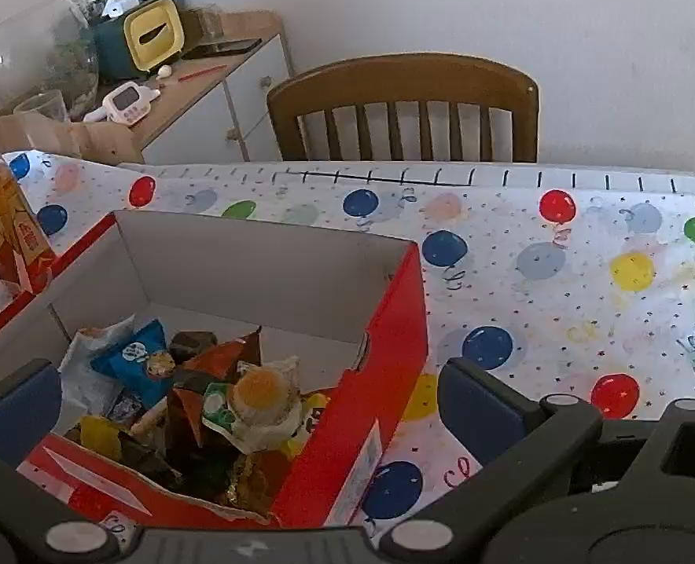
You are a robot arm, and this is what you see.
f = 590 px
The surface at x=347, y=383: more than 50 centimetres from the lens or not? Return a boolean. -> false
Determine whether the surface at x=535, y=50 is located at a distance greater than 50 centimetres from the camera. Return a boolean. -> true
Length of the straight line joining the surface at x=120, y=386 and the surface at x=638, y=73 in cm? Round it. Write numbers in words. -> one hundred thirteen centimetres
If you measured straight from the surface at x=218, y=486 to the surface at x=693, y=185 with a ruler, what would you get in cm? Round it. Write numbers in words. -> fifty-three centimetres
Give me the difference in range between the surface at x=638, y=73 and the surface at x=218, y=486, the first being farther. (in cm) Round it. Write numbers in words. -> seventy-two centimetres
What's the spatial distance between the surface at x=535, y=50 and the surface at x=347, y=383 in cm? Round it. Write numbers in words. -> one hundred four centimetres
